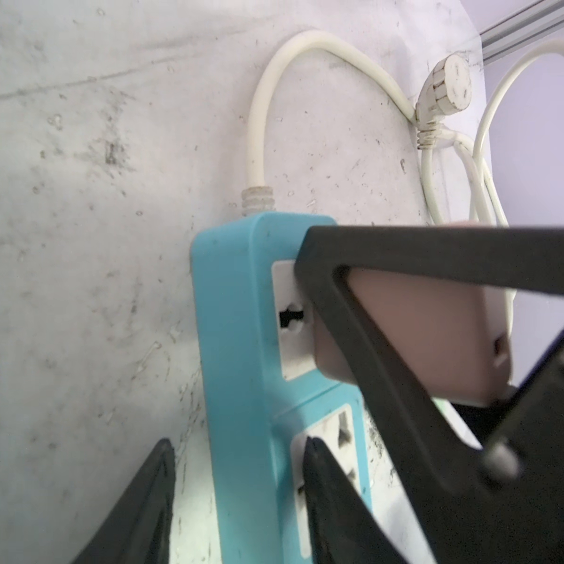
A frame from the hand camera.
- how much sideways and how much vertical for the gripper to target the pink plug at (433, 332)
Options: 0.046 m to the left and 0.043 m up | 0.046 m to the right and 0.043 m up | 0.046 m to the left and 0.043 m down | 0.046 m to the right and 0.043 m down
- 0.046 m to the right and 0.043 m up
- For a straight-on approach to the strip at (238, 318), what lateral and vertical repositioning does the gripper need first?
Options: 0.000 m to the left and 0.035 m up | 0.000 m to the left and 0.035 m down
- 0.000 m to the left and 0.035 m up
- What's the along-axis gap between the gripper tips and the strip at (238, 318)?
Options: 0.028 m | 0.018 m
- 0.018 m
